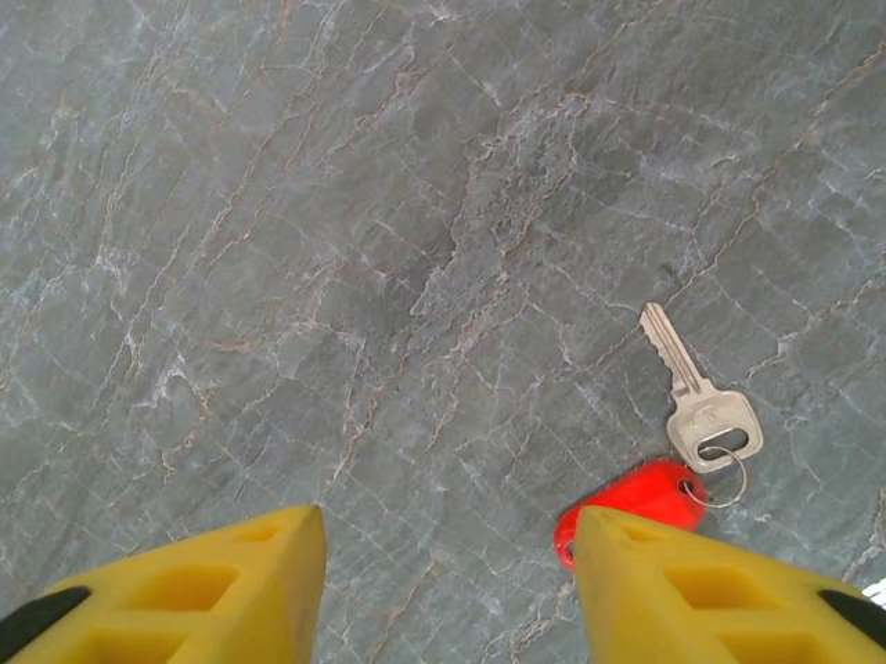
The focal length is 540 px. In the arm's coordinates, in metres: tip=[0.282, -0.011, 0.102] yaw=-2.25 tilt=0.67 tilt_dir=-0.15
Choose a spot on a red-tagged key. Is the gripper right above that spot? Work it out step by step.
Red-tagged key: pixel (651, 491)
Going straight down, the gripper lands at: (551, 464)
Gap right in the image ≈ 0.031 m
Gap up in the image ≈ -0.006 m
Image right, in the arm's axes = (cos(yaw), sin(yaw)) = (cos(-2.25), sin(-2.25)) = (-0.628, -0.778)
Image up, in the arm's axes = (-sin(yaw), cos(yaw)) = (0.778, -0.628)
Move = gap right * image right + gap up * image up = 0.031 * (-0.628, -0.778) + (-0.006) * (0.778, -0.628) = (-0.024, -0.020) m
Goal = tip + move = (0.282, -0.011) + (-0.024, -0.020) = (0.258, -0.031) m
Distance to move = sqrt((-0.024)^2 + (-0.020)^2) = 0.031 m
Lined up (within 0.02 m)? 0.031 >= 0.02, so no
